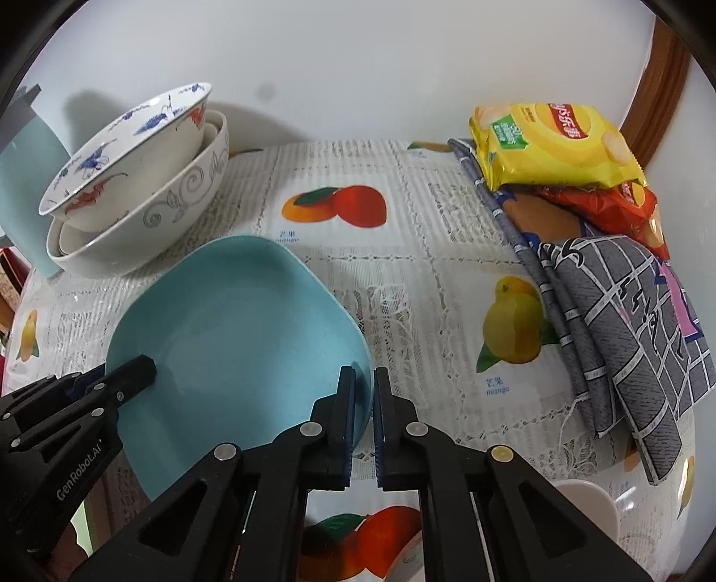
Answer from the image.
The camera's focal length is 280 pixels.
<question>So how far away from us is pixel x=412, y=215 in this picture?</question>
<answer>Along the camera's viewing axis, pixel x=412, y=215 is 210 millimetres out.</answer>
<question>Tell me the distance from the viewpoint to pixel x=358, y=462.</question>
<answer>The distance from the camera to pixel x=358, y=462 comes out to 124 millimetres.</answer>
<question>How distant is pixel x=222, y=492 from pixel x=283, y=227?</question>
<answer>The estimated distance from pixel x=222, y=492 to pixel x=283, y=227 is 180 millimetres.</answer>
<question>How long would a straight line from pixel x=412, y=215 to pixel x=358, y=462 be?</question>
<answer>A straight line from pixel x=412, y=215 to pixel x=358, y=462 would be 178 millimetres long.</answer>
<question>Estimate how far from the lens pixel x=357, y=159 is.</question>
<answer>From where the picture was taken, pixel x=357, y=159 is about 245 millimetres away.</answer>
<question>What's the distance from my viewpoint to pixel x=283, y=227?</question>
<answer>Pixel x=283, y=227 has a depth from the camera of 193 millimetres.</answer>
